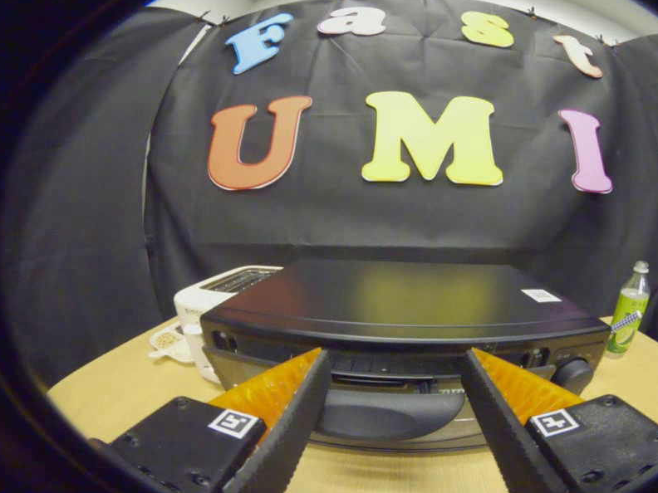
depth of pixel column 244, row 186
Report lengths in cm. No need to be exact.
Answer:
Depth: 68 cm.
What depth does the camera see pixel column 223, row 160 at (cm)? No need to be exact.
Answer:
Somewhere near 70 cm.
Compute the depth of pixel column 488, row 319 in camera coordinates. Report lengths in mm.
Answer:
164 mm, roughly.
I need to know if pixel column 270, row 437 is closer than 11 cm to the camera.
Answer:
Yes
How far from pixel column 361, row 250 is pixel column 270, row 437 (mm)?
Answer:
approx 554 mm
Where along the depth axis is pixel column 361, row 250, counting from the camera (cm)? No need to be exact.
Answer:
Around 61 cm.
